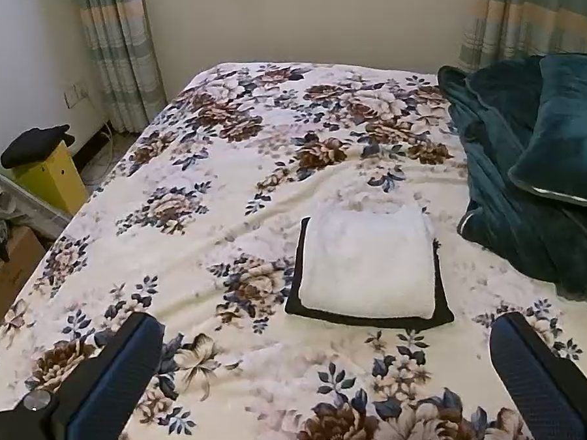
1. Imagine wiping the image blank with a sideways stroke beginning at the left border. Does the folded black garment at x=441, y=308 vanish ahead of the centre point?
No
2. Would the folded black garment at x=441, y=308 mostly fit inside a crop of the image's right half?
Yes
